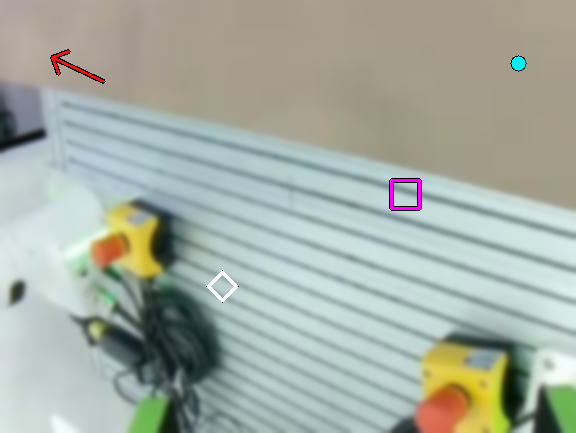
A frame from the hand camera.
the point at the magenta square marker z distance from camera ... 609 millimeters.
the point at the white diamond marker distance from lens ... 854 millimeters.
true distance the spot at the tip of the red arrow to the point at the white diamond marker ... 358 millimeters.
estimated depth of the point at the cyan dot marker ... 354 millimeters.
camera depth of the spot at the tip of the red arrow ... 686 millimeters.
